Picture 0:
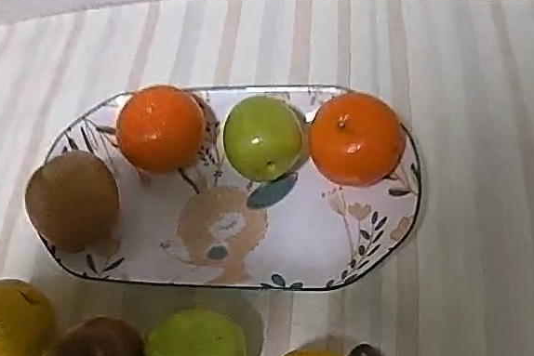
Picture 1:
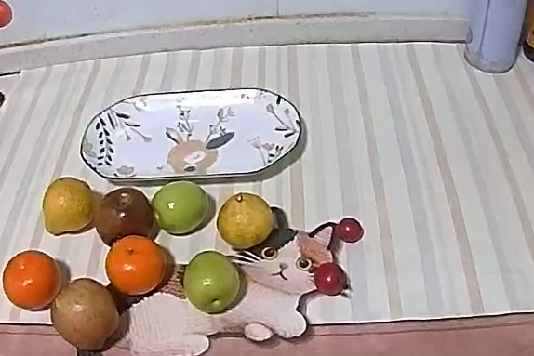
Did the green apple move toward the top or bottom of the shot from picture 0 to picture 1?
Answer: Bottom.
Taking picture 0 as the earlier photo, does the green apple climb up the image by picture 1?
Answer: No.
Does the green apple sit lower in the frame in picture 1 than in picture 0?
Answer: Yes.
